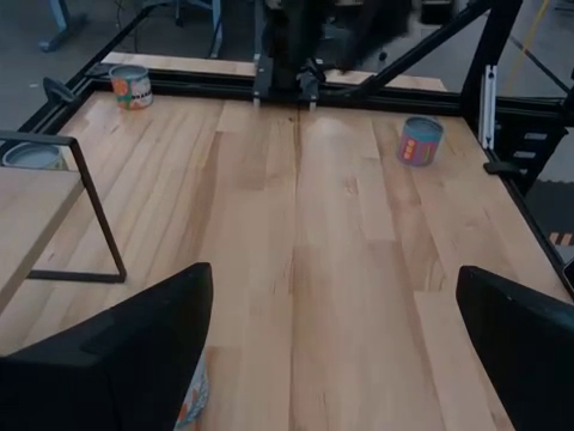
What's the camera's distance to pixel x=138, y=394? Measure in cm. 6.8 cm
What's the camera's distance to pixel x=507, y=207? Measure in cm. 56.4 cm
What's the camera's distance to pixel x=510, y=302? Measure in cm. 8.2 cm
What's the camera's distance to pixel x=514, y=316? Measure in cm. 8.1 cm
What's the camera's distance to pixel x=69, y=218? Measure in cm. 49.7 cm
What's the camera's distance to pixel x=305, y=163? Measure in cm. 61.6 cm
